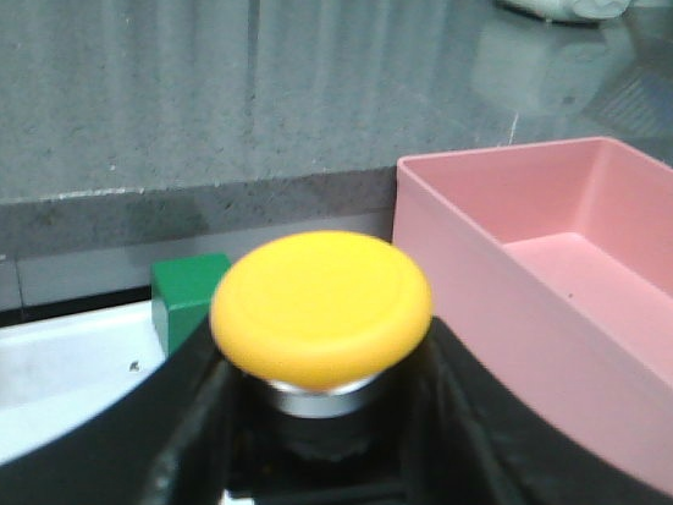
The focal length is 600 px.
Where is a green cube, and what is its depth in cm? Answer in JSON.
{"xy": [186, 281], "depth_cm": 36.9}
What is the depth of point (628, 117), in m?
0.654
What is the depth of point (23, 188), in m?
0.352
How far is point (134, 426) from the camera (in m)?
0.076
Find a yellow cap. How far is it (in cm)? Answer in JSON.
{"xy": [319, 311], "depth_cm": 10.0}
